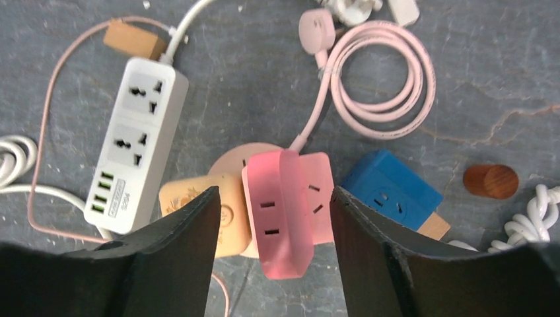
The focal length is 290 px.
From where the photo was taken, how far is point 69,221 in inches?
11.47

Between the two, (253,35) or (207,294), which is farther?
(253,35)

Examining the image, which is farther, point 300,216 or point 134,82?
point 134,82

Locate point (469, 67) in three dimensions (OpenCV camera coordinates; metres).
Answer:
(0.181, -0.087, 0.267)

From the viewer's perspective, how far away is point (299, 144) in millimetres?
260

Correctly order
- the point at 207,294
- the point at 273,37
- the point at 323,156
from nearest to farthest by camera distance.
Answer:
the point at 207,294
the point at 323,156
the point at 273,37

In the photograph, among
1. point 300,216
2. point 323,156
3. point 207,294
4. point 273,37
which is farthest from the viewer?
point 273,37

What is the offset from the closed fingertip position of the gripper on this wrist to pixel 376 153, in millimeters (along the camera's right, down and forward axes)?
(78, -21, 74)

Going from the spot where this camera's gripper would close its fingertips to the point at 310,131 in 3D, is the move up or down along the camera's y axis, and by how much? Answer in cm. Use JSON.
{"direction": "up", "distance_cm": 4.3}

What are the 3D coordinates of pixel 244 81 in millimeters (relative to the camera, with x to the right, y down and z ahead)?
(-34, -77, 282)

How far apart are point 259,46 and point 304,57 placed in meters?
0.046

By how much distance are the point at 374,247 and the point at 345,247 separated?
1.49 inches

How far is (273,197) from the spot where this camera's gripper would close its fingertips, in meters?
0.017

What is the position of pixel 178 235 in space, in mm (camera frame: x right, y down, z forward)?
(-30, 23, 86)

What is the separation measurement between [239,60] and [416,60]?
6.60 inches

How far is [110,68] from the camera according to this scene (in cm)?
29.2

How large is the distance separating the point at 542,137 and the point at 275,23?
27.3cm

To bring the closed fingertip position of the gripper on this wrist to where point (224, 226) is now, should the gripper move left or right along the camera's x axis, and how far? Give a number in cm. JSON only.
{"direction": "left", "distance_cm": 3.4}

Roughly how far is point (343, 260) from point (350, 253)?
1.5 centimetres

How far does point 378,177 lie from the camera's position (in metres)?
0.213

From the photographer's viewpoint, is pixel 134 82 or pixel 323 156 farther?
pixel 134 82

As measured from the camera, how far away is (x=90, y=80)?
0.963 ft

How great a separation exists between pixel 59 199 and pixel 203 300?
265 millimetres

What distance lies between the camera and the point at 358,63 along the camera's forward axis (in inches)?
10.79

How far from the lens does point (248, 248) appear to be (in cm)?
19.6

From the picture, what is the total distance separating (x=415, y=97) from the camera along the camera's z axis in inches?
10.33

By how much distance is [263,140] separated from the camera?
27.9 cm
